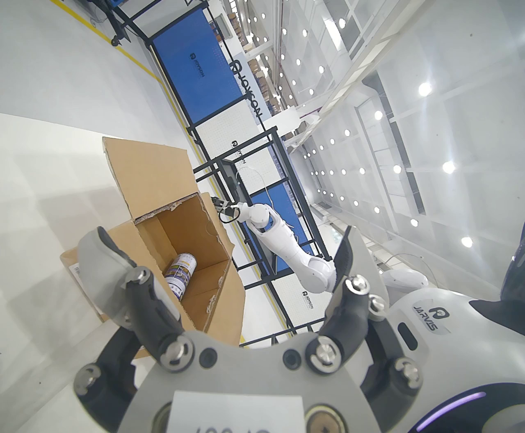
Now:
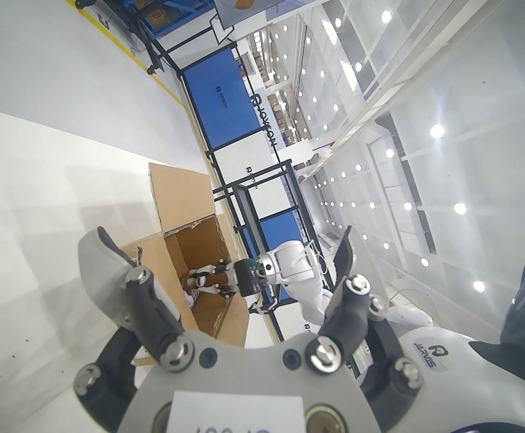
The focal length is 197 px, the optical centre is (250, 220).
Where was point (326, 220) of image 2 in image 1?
[317, 190]
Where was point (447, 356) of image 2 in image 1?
[448, 318]
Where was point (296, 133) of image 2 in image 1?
[281, 100]
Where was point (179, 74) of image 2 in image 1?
[148, 42]
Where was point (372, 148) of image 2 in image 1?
[360, 111]
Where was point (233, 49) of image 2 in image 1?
[205, 10]
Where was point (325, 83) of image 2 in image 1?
[308, 43]
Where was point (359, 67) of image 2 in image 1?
[343, 23]
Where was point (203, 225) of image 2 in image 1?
[186, 205]
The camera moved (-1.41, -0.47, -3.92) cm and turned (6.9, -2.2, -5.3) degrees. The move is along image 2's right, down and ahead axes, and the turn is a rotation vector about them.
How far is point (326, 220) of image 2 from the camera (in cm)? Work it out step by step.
Same point in image 1: (317, 190)
Lens distortion: small
With the camera's turn undone = (317, 190) rotated by (-6.9, 2.2, 5.3) degrees = (326, 220)
Disparity in x = 326 - 326 = 0 px, too small to triangulate
Depth ≈ 635.1 cm
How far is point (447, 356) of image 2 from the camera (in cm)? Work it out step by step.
Same point in image 1: (448, 318)
Lens distortion: too large to triangulate
Depth ≈ 34.6 cm
